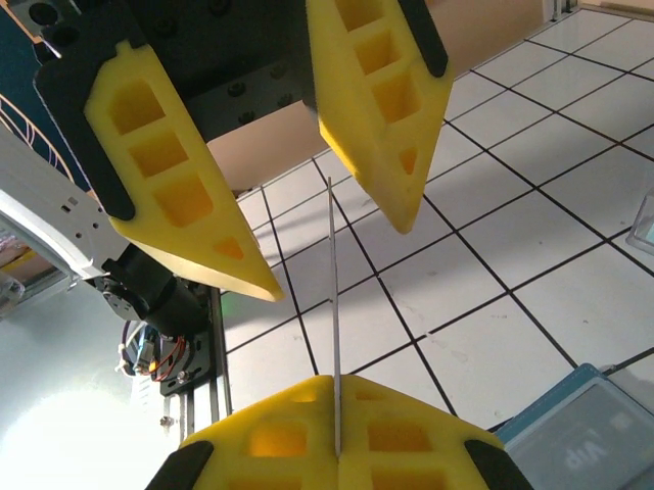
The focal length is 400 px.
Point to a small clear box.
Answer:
(644, 219)

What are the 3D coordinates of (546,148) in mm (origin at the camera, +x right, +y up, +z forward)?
(261, 120, 477)

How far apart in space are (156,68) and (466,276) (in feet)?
1.207

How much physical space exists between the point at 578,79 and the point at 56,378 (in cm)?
84.0

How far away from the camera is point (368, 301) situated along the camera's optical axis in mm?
435

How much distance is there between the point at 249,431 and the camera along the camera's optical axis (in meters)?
0.068

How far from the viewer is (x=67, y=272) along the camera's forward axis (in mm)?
425

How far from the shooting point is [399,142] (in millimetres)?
97

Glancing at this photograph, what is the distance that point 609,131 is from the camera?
453 mm

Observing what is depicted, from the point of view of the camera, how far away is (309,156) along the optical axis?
2.288 ft

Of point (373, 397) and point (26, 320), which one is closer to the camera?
point (373, 397)

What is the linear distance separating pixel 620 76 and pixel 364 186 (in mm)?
567

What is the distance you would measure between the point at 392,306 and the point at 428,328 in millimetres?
48

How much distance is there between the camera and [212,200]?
9.3 centimetres

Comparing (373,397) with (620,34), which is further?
(620,34)

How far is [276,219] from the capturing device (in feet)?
1.996

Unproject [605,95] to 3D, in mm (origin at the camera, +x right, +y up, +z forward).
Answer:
(345, 190, 494)

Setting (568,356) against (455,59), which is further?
(455,59)
